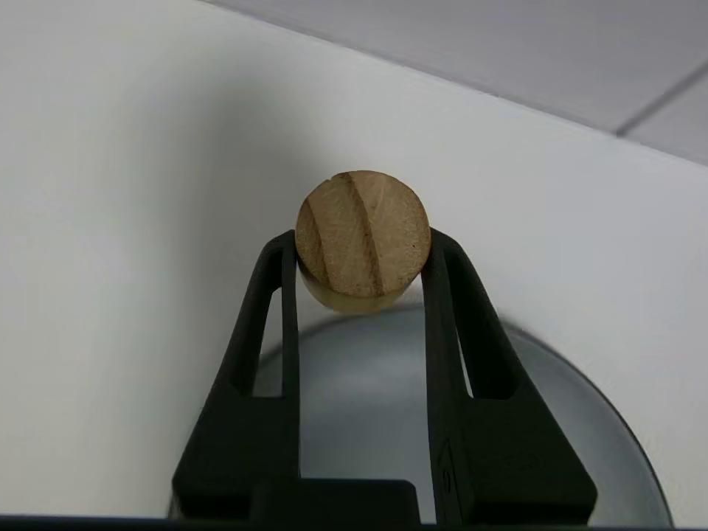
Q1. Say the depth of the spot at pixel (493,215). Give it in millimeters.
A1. It's 290 millimeters away.

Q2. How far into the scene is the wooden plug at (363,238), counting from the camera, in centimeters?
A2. Approximately 12.7 centimeters.

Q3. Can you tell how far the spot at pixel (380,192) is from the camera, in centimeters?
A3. 13.2 centimeters.

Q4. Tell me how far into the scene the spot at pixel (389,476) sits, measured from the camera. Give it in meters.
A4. Depth: 0.242 meters.

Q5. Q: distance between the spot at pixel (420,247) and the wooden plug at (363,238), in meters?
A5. Approximately 0.015 meters.

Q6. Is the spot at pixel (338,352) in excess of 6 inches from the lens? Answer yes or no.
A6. Yes

